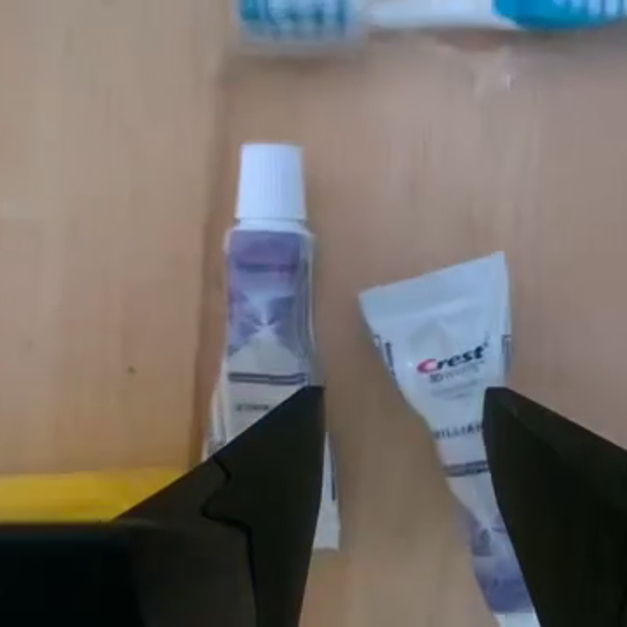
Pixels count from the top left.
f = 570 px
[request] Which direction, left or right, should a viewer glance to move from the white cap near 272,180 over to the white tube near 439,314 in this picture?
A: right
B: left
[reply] A
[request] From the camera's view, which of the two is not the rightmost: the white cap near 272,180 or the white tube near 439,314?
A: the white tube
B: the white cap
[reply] B
